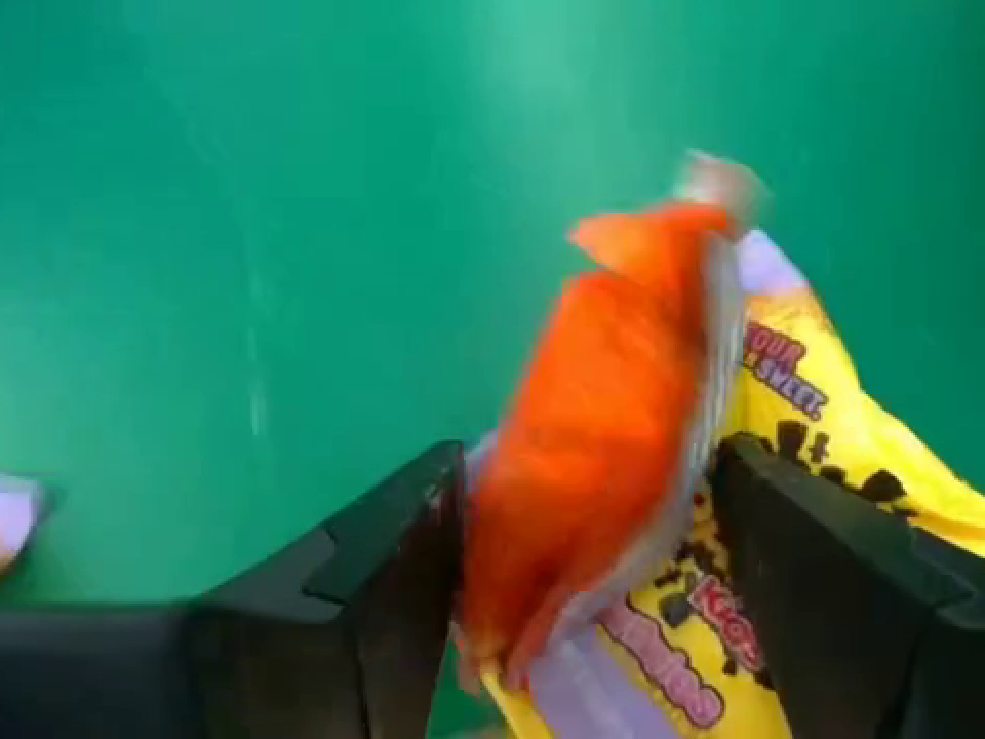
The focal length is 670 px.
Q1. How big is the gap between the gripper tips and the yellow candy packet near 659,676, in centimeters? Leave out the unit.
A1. 3.1

